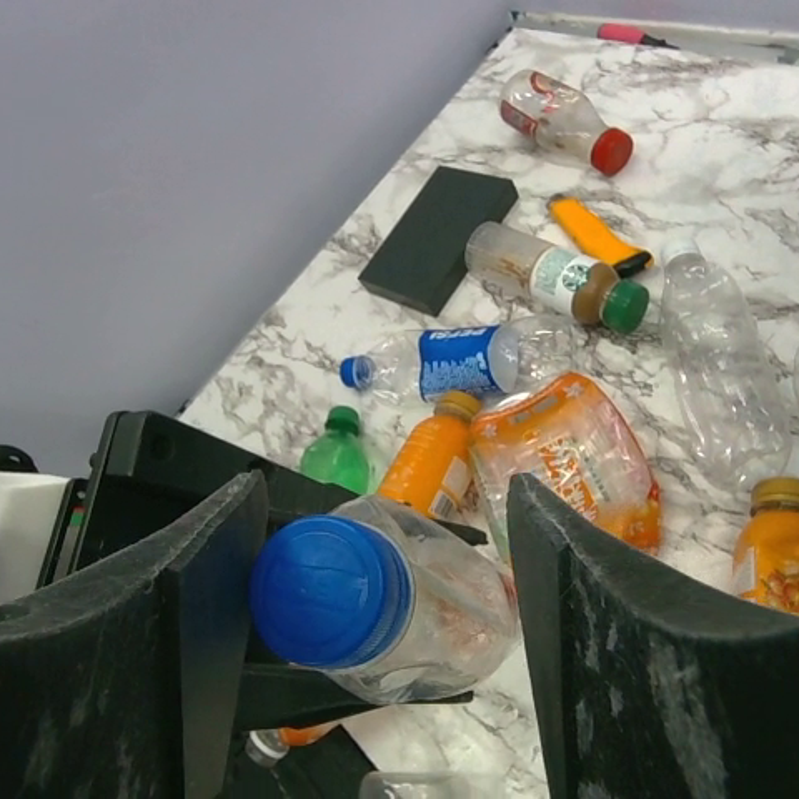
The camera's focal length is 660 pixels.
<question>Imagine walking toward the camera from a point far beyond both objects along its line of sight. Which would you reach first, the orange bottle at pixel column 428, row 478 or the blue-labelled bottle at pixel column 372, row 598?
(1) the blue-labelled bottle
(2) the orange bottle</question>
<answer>2</answer>
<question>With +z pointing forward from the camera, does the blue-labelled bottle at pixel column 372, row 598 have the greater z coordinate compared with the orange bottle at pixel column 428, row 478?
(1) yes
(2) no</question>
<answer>2</answer>
